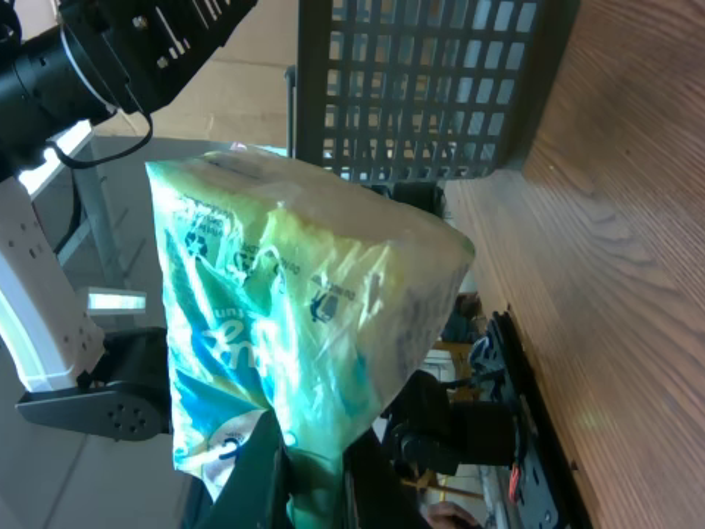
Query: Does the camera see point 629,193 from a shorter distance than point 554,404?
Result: Yes
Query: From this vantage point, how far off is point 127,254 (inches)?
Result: 148.4
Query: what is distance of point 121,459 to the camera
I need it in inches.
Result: 109.5
